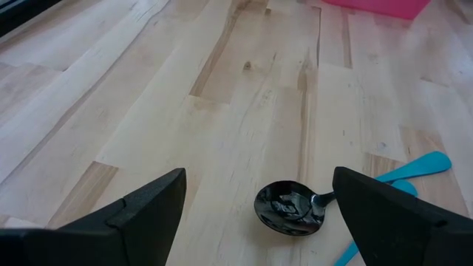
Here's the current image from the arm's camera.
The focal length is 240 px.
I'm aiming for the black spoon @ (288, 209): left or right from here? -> Right
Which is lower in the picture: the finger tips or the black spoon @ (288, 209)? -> The black spoon @ (288, 209)
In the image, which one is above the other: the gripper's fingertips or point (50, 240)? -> The gripper's fingertips
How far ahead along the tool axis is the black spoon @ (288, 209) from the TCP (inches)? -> Approx. 1.3 inches
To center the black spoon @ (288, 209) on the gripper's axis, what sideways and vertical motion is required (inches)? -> Right 0.9 inches / down 1.7 inches
